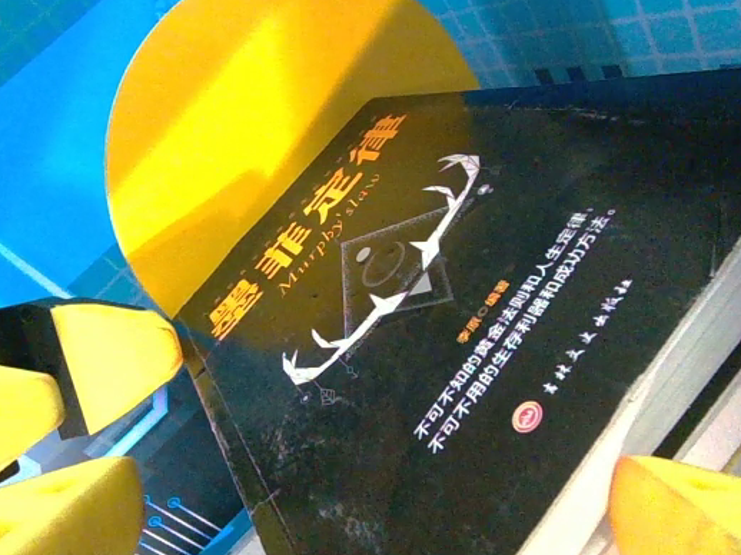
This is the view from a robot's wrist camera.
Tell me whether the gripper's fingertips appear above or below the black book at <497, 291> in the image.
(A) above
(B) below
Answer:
B
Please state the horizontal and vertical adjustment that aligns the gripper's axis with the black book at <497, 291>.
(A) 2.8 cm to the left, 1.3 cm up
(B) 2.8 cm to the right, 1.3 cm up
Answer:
B
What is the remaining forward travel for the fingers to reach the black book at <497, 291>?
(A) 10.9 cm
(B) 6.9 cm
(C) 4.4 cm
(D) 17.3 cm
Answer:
C
